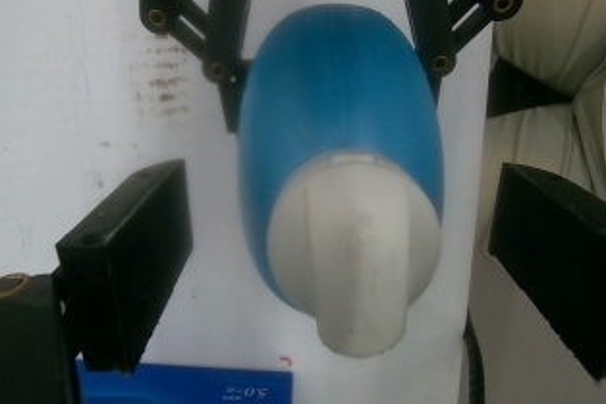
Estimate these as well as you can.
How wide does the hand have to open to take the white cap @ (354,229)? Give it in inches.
approx. 1.3 inches
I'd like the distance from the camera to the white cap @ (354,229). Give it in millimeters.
approx. 73 millimeters
